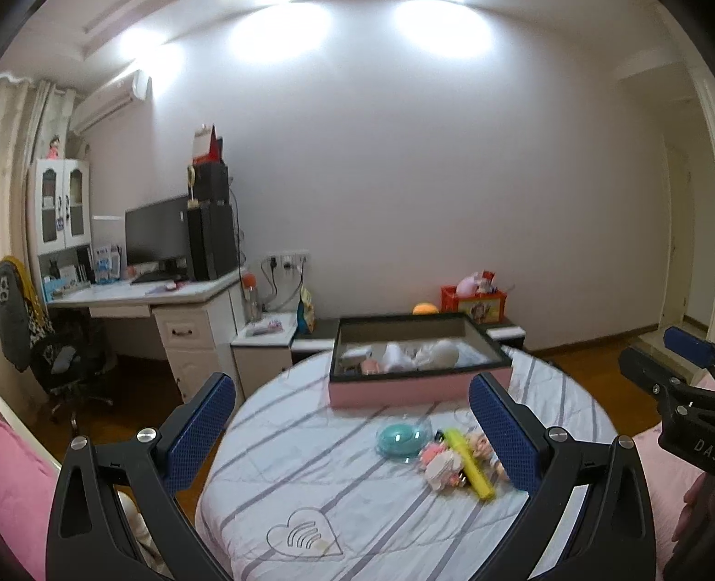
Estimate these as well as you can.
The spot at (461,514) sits 19 cm from the camera.
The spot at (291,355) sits 125 cm from the camera.
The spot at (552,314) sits 163 cm from the camera.
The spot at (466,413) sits 35 cm from the camera.
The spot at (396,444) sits 29 cm from the camera.
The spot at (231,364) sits 121 cm from the camera.
